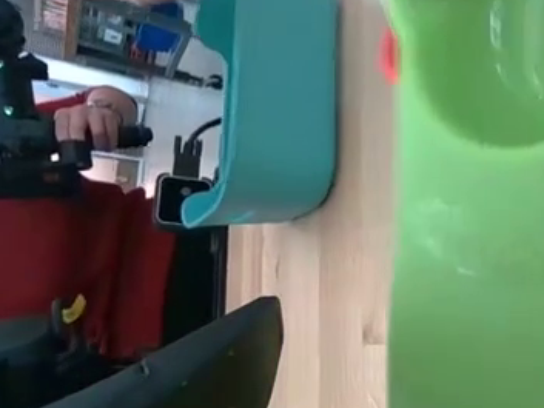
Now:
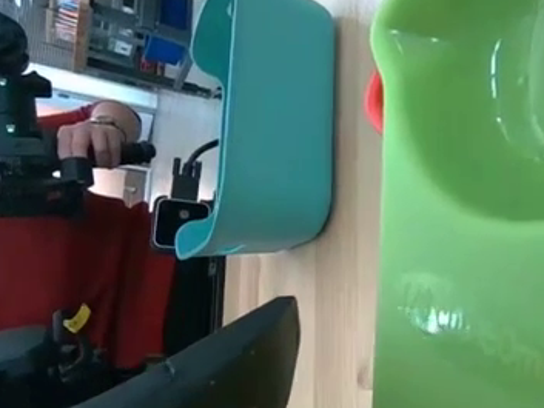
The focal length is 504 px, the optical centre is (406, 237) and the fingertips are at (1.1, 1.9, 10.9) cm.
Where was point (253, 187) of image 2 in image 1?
[260, 156]
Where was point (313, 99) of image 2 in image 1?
[317, 72]
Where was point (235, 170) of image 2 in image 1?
[242, 139]
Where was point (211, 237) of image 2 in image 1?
[219, 205]
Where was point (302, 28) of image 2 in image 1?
[305, 3]
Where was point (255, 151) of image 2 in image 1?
[262, 121]
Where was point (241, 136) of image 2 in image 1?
[248, 107]
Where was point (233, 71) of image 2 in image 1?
[238, 45]
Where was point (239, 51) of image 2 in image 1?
[244, 25]
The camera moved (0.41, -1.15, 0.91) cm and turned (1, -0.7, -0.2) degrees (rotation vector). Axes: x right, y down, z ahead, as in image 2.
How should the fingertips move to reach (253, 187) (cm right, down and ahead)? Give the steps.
Same point in image 1: (260, 156)
Lens distortion: small
Without the rotation = (260, 156) rotated by (-1, 0.7, 0.2) degrees = (267, 165)
Disparity in y = 165 - 187 = -22 px
Pixels from centre = 165 - 237 = -72 px
Depth = (focal length × move down - pixels from centre × move ahead) / disparity = (504 × (-1.15) - (-72) × 0.91) / (-22) = (-579.6 - (-65.52)) / (-22) = -514.08 / (-22) = 23.4 cm
Right of the camera = (x - centre x) × depth / focal length = (253 - 406) × 23.4 / 504 = -7.1 cm
Down from the camera = (y - centre y) × depth / focal length = (187 - 237) × 23.4 / 504 = -2.3 cm
From the fingertips = (right, down, depth) - fingertips = (-7.1, -2.3, 23.4) - (1.1, 1.9, 10.9) = (-8.2, -4.2, 12.5) cm
Would the fingertips close on that exact spot? no
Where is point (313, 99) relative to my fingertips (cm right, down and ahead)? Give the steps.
Same point in image 1: (317, 72)
Lens distortion: small
Without the rotation = (317, 72) rotated by (-1, 0.7, 0.2) degrees = (324, 82)
Disparity in y = 82 - 99 = -17 px
Pixels from centre = 82 - 237 = -155 px
Depth = (focal length × move down - pixels from centre × move ahead) / disparity = (504 × (-1.15) - (-155) × 0.91) / (-17) = (-579.6 - (-141.05)) / (-17) = -438.55 / (-17) = 25.8 cm
Right of the camera = (x - centre x) × depth / focal length = (313 - 406) × 25.8 / 504 = -4.8 cm
Down from the camera = (y - centre y) × depth / focal length = (99 - 237) × 25.8 / 504 = -7.1 cm
From the fingertips = (right, down, depth) - fingertips = (-4.8, -7.1, 25.8) - (1.1, 1.9, 10.9) = (-5.9, -9.0, 14.9) cm
Would the fingertips close on that exact spot? no
